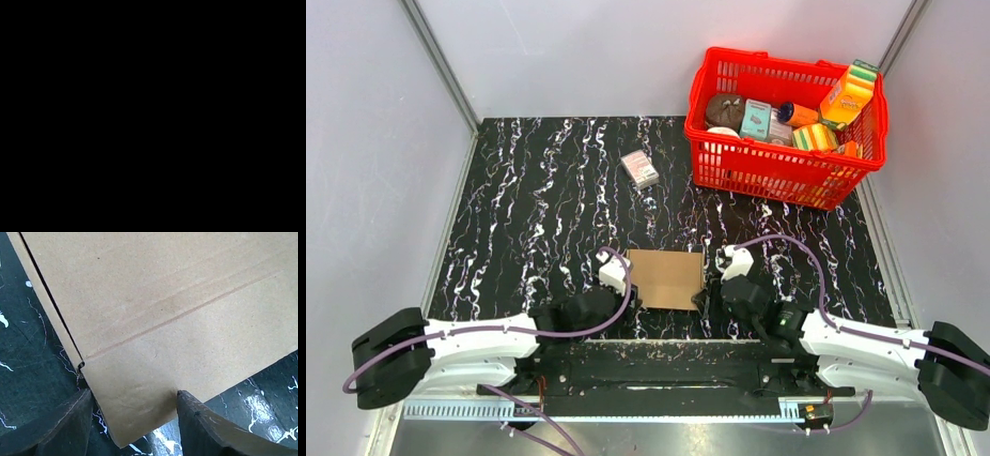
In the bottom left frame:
<question>How far must I translate sideways so my jaws align with the box at pixel column 171, row 297, in centimeters? Digits only. Positive means right.</question>
<answer>2.1</answer>
<question>if the hand moves 11 centimetres straight ahead, does it still fall short of the box at pixel column 171, row 297</question>
<answer>no</answer>
